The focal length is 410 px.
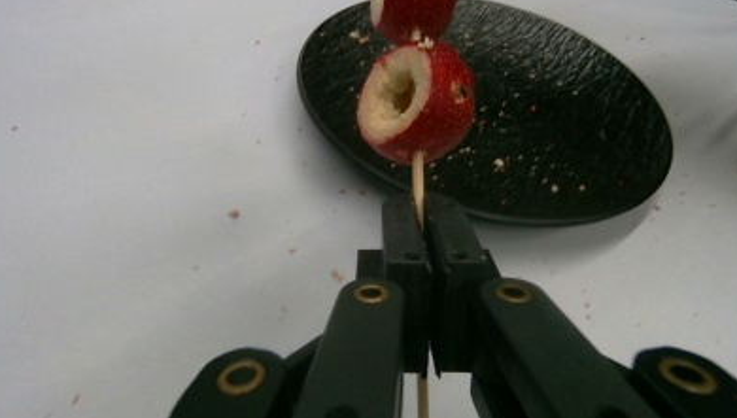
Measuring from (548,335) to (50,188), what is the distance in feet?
0.681

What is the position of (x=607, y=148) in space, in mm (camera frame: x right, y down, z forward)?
(129, -33, 217)

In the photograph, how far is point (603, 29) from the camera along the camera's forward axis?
34.2 centimetres

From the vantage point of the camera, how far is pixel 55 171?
0.615ft

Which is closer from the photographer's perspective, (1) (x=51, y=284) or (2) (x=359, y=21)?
(1) (x=51, y=284)

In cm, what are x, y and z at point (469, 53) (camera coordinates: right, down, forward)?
(6.8, -10.4, 27.2)

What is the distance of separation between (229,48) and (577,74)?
8.87 inches

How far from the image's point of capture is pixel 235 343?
0.481 ft

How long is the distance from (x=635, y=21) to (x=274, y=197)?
36.8 cm

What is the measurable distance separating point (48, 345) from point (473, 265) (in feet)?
0.483

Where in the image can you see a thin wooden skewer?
[416,180]

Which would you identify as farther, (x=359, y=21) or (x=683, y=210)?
(x=359, y=21)

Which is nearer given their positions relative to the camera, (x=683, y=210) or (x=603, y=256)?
(x=603, y=256)

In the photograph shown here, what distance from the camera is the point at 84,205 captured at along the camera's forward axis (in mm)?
177

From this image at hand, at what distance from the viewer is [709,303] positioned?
176 mm

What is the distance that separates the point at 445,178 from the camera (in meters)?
0.188

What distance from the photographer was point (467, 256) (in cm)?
7.8

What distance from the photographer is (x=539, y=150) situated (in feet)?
0.707
